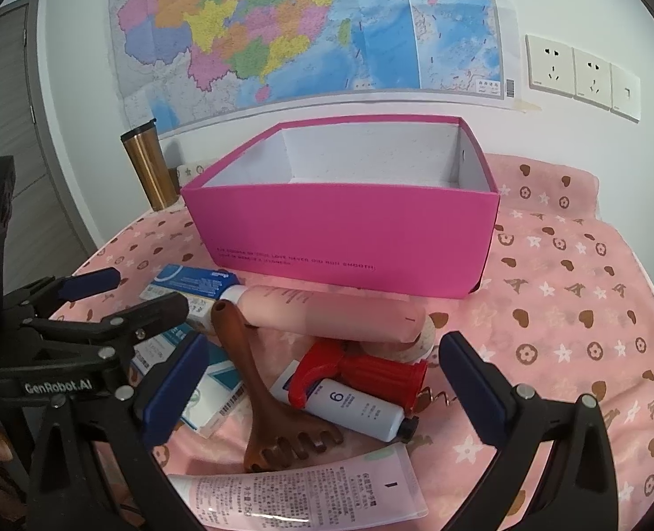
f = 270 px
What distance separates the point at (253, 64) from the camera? 15.0 inches
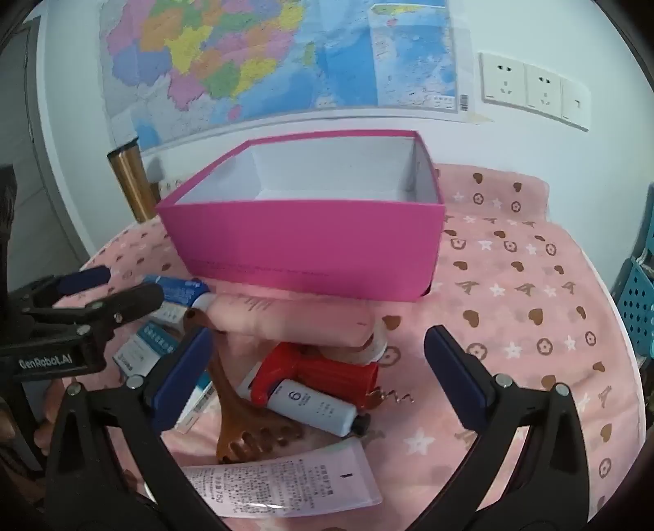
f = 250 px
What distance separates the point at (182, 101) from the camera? 16.7 inches
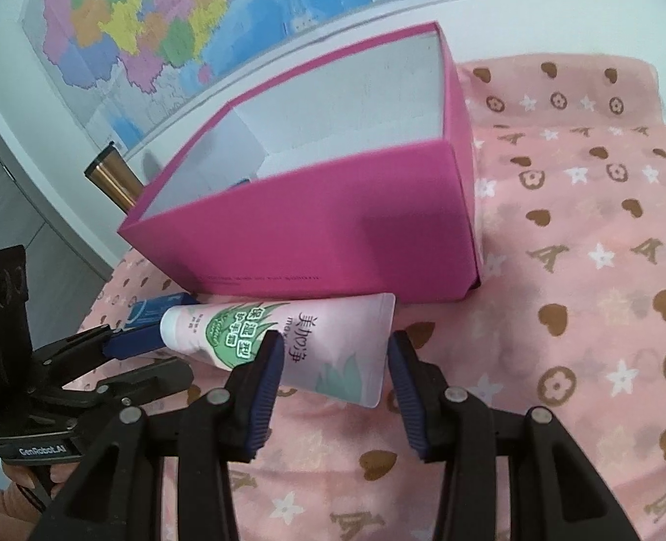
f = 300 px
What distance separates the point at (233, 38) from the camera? 11.9 inches
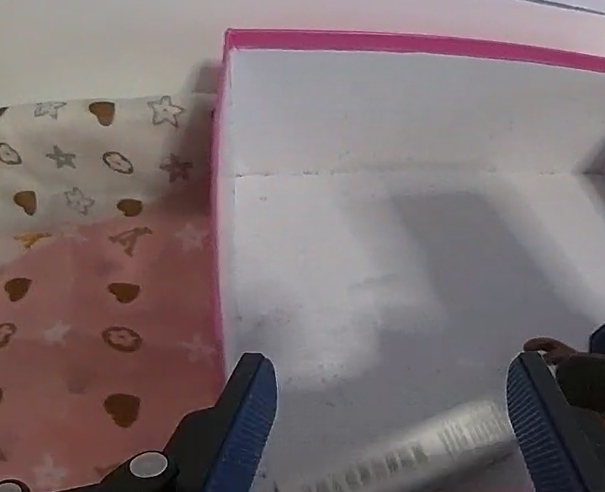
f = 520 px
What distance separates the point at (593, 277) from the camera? 11.7 inches
